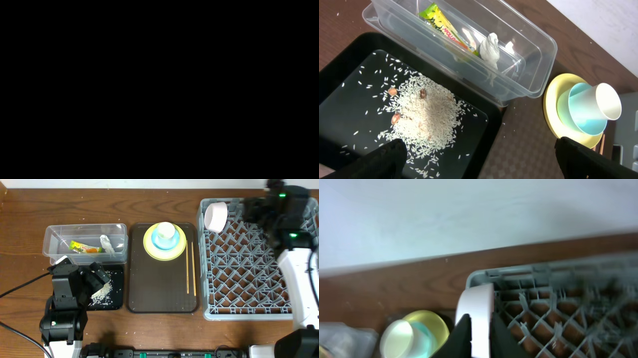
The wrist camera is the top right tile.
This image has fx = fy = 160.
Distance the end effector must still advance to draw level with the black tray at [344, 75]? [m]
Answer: ~0.166 metres
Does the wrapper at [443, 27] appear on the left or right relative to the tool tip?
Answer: left
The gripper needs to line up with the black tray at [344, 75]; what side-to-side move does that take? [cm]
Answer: left by 21.4 centimetres
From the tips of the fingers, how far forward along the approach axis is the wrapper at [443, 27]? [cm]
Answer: ~27.2 centimetres
